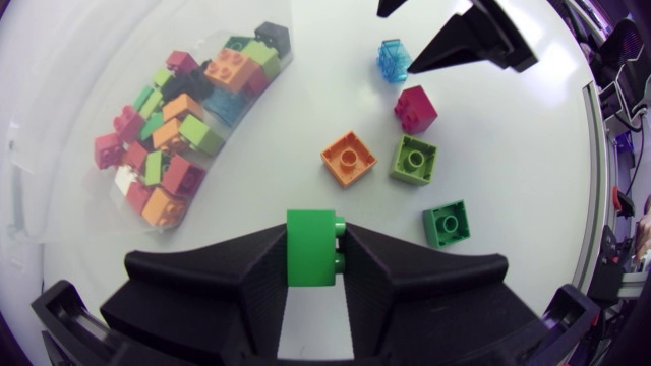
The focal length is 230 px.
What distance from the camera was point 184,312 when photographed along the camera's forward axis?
0.04 metres

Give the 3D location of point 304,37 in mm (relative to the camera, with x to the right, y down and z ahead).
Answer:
(-13, -150, 239)

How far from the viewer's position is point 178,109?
0.421 feet

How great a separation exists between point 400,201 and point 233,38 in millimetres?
181

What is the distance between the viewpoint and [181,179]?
0.17m

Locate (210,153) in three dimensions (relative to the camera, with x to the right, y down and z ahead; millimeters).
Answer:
(-95, -12, 191)

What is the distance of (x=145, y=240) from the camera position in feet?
0.63

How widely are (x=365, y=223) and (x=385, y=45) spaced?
0.534ft

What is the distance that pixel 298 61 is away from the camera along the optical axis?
0.23 meters

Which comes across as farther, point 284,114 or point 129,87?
point 284,114

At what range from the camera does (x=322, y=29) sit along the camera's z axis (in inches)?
9.41

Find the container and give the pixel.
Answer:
[61,193]

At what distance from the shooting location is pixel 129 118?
0.309ft

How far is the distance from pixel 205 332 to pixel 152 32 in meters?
0.12

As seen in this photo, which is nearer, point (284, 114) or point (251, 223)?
point (251, 223)

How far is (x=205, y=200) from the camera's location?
19.8 cm

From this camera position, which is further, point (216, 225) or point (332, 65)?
point (332, 65)

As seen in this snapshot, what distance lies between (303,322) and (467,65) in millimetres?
319

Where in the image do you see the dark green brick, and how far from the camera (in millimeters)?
(447, 224), 163 millimeters
